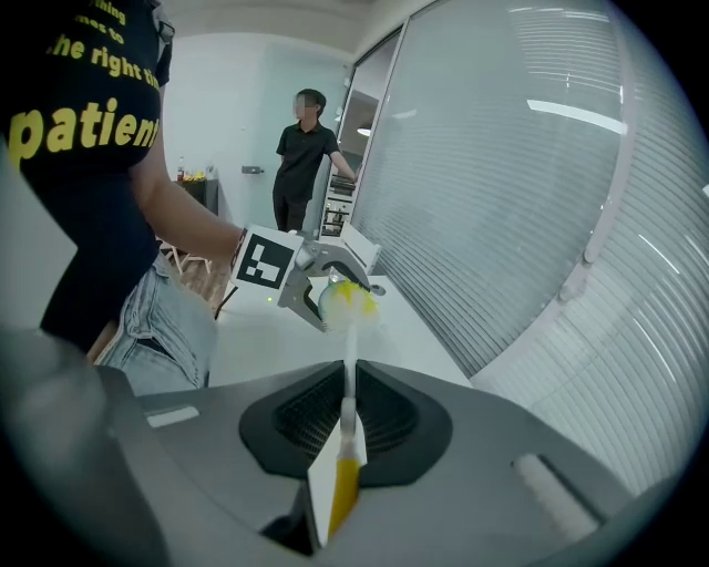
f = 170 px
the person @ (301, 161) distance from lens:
1114 millimeters
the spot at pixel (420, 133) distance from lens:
544 millimeters
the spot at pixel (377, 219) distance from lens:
883 millimeters
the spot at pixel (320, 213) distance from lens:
1949 millimeters
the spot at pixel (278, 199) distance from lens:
1306 millimeters
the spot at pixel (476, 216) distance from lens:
411 millimeters
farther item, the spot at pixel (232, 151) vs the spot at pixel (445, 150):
the spot at pixel (232, 151)
